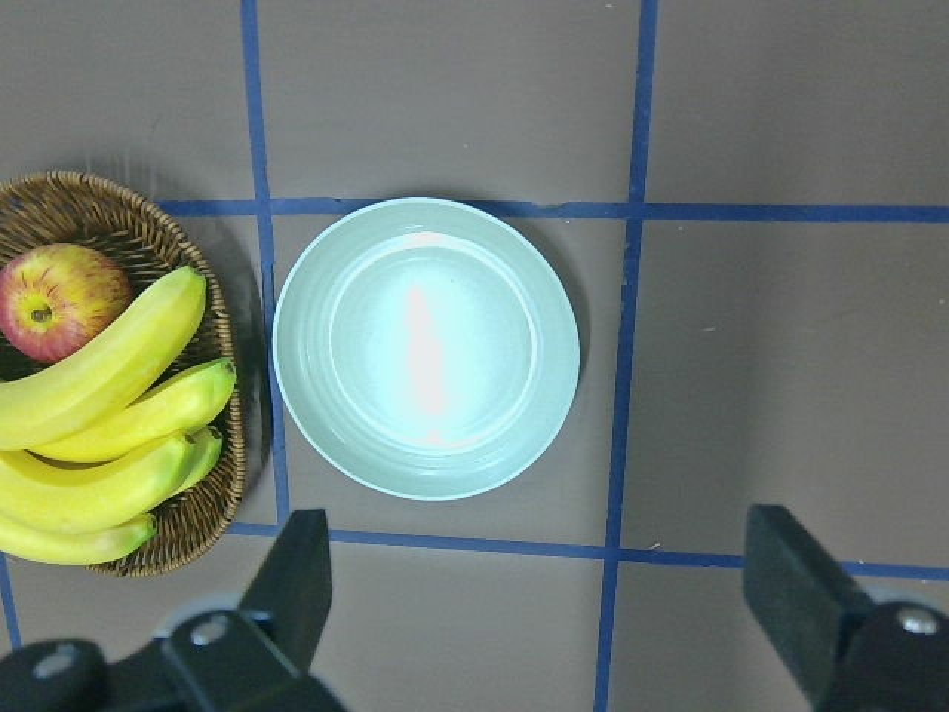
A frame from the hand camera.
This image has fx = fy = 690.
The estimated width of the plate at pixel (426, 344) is 0.197 m.
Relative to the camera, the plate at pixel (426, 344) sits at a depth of 0.457 m.
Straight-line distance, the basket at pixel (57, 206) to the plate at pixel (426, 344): 0.252 m.
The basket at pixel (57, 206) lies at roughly 0.443 m from the camera.
